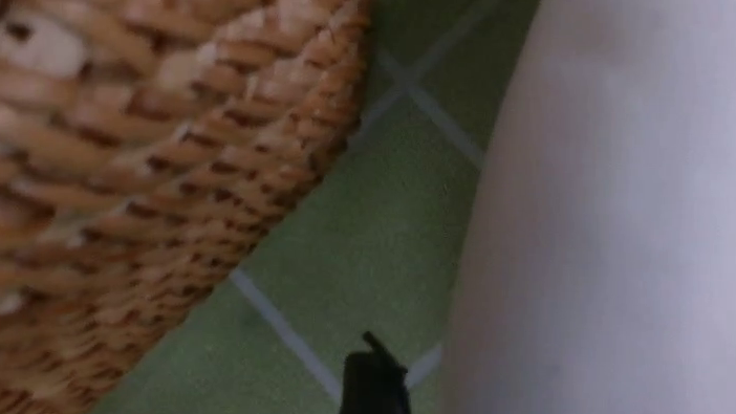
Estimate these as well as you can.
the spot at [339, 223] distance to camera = 170 millimetres
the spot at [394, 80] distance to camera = 169 millimetres
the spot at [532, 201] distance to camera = 111 millimetres
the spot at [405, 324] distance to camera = 168 millimetres
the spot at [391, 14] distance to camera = 169 millimetres
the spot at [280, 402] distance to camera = 171 millimetres
